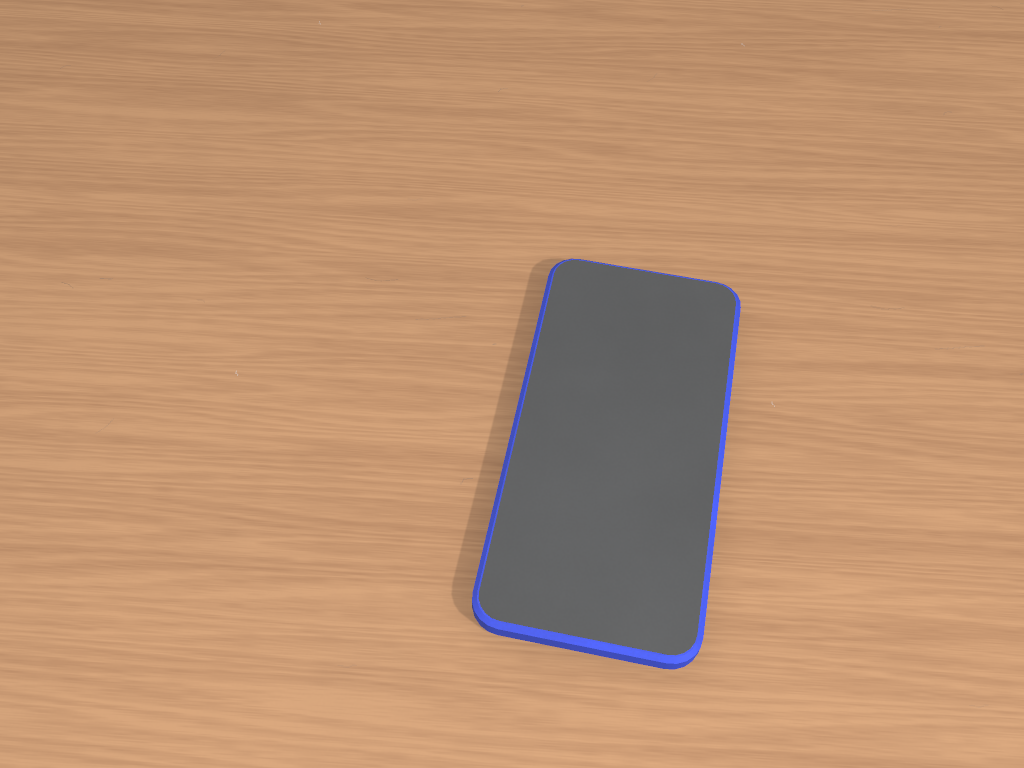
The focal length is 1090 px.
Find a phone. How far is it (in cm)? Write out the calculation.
Position in the image: (614, 467)
Edges: (509, 438), (720, 481)
Apparent span = √((720 - 509)² + (481 - 438)²) = 215 px
Physical span ≈ 6.9 cm
Depth = focal length · physical span / apparent span = 1090 · 6.9 / 215 = 35.0 cm
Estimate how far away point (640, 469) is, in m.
0.347
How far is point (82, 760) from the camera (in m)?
0.303
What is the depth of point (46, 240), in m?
0.405
